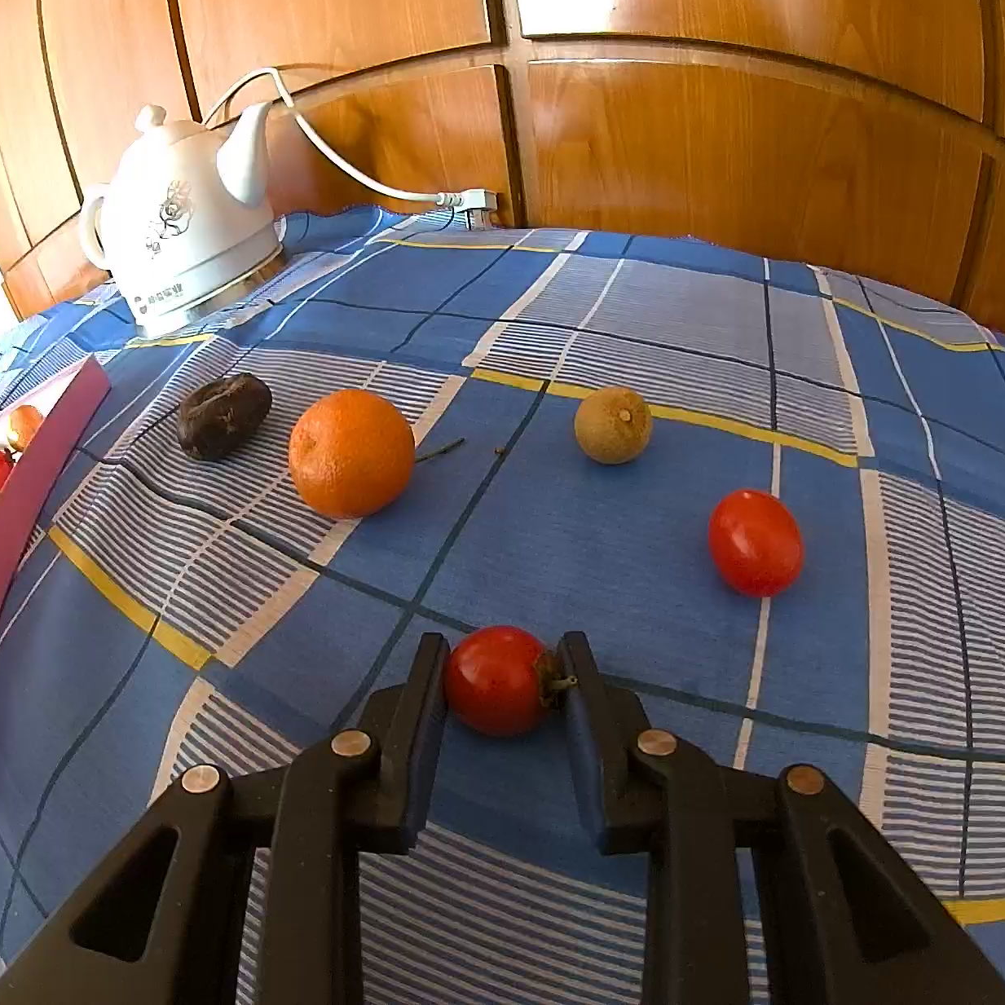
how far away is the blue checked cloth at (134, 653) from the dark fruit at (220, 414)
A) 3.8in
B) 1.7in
A
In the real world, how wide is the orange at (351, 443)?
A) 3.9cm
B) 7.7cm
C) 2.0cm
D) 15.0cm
A
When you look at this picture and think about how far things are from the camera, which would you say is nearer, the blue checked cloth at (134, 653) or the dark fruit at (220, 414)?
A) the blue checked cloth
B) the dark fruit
A
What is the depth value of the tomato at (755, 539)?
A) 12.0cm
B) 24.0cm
A
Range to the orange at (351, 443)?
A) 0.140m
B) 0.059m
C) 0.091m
A
